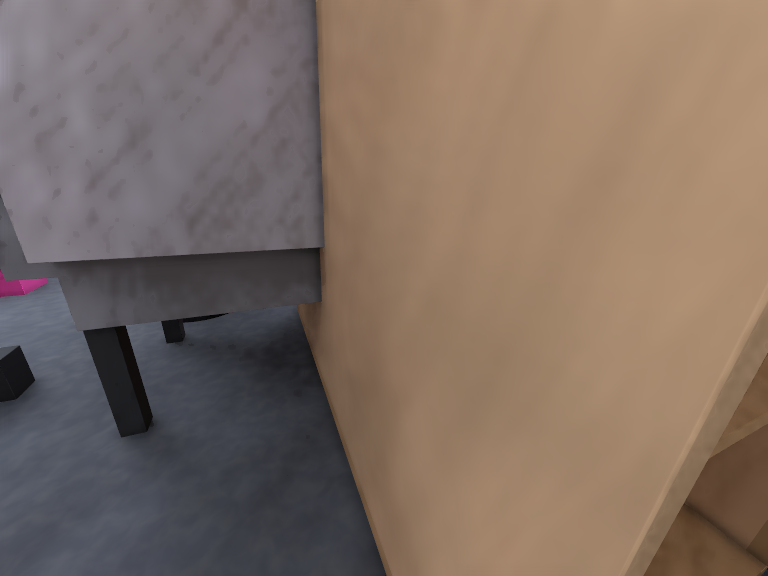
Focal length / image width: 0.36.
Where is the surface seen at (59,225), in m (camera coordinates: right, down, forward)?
(-0.608, -0.117, 0.563)

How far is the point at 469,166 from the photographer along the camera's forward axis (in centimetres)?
22.9

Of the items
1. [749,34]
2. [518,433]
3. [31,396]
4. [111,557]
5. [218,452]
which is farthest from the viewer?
[31,396]

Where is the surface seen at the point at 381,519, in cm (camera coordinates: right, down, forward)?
(-0.5, 42.4, 55.2)

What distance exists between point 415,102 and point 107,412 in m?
1.20

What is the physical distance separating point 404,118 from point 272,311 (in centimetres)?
145.7

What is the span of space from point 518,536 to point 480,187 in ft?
0.85

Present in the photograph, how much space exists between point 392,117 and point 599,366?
0.32 m

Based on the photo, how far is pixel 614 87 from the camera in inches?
5.30

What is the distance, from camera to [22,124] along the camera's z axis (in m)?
0.50

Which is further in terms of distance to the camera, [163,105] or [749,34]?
[163,105]

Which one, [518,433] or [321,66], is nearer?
[518,433]

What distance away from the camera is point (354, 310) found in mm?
572

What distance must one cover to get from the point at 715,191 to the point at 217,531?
87.3cm

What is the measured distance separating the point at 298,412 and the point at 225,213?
2.033ft

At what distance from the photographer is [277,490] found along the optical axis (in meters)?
0.70

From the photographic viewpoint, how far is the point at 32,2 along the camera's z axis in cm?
46.5

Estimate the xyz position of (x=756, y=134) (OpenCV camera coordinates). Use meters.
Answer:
(0.122, -0.050, 0.099)

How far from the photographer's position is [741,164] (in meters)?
0.10

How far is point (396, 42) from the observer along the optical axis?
1.029ft

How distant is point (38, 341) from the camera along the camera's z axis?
125.7cm

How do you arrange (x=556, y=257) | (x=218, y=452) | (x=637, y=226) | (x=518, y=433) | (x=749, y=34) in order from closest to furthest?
(x=749, y=34) → (x=637, y=226) → (x=556, y=257) → (x=518, y=433) → (x=218, y=452)

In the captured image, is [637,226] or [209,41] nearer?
[637,226]
